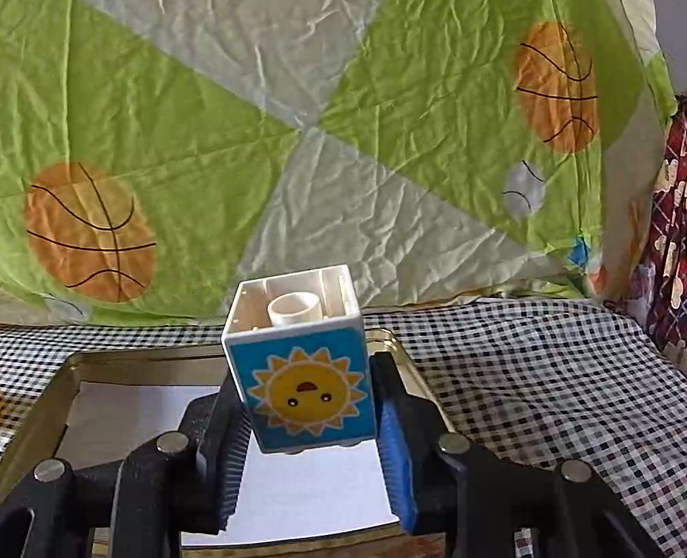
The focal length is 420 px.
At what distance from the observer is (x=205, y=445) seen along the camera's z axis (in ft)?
0.250

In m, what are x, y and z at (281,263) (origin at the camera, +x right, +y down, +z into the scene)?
(-0.065, -0.016, 0.433)

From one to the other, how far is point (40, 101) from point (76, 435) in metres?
0.328

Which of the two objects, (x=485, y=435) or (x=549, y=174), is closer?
(x=485, y=435)

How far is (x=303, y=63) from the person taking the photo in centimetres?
36.5

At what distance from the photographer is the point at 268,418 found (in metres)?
0.100

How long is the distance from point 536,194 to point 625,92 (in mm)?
243

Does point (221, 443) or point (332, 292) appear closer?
point (221, 443)

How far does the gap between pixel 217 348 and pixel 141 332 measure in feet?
0.568

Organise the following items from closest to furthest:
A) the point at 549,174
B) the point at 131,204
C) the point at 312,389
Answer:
the point at 312,389 → the point at 131,204 → the point at 549,174

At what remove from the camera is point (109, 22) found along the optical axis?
0.305 m

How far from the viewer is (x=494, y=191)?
0.447 m

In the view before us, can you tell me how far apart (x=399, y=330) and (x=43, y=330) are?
451 millimetres

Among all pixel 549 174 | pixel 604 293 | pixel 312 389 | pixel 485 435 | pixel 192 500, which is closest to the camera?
pixel 192 500

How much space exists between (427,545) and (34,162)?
1.560 feet

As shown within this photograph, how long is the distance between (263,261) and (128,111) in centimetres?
21.0

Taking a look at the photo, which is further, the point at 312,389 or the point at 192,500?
the point at 312,389

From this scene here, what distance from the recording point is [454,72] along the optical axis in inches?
15.51

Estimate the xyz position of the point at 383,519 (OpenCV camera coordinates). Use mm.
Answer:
(27, 146, 223)

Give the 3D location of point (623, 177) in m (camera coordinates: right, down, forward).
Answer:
(0.423, -0.142, 0.508)

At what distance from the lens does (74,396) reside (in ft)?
1.006

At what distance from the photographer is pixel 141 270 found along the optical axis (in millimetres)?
403

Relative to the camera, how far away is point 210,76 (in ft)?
1.150
